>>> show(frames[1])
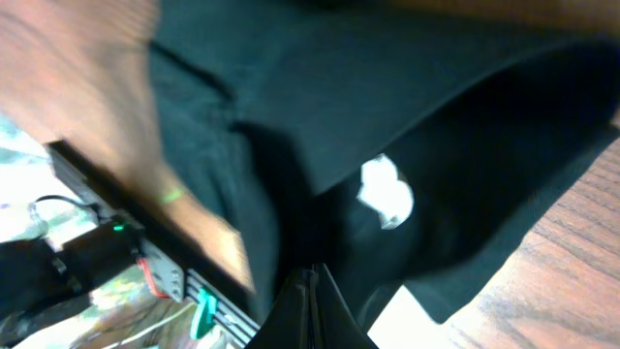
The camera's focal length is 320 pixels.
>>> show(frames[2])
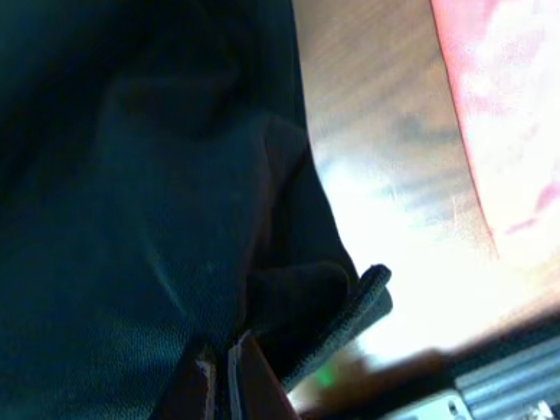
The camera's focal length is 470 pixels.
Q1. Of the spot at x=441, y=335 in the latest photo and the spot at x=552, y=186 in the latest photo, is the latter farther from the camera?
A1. Nope.

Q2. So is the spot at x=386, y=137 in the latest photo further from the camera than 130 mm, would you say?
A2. Yep.

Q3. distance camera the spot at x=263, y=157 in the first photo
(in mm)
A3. 228

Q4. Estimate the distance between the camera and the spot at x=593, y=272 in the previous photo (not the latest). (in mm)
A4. 152

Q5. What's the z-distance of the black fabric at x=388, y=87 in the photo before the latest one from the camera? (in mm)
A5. 162

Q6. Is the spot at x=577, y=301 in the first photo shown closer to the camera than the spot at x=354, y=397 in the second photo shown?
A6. Yep.

